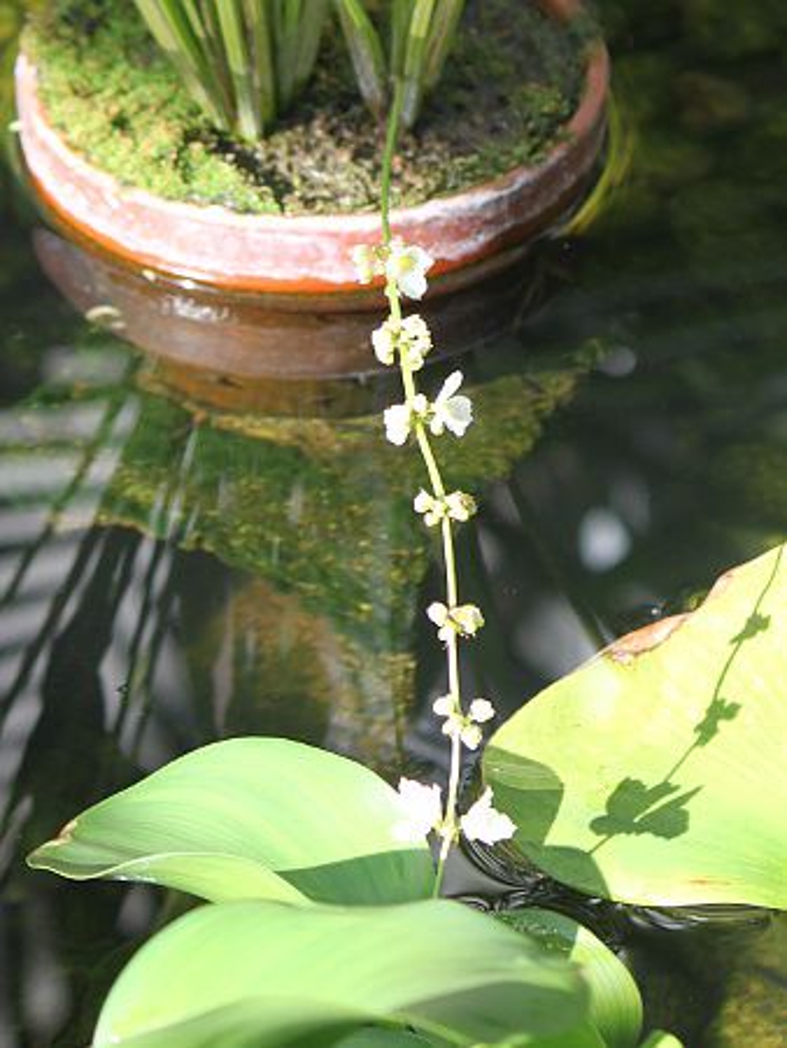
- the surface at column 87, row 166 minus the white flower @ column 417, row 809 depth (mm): 560
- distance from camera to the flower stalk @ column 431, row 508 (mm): 1143
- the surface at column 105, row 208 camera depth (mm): 1700
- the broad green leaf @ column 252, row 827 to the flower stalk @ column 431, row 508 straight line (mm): 166
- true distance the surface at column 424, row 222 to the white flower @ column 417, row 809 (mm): 612
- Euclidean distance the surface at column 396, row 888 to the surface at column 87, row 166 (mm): 711
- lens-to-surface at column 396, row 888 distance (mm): 1140
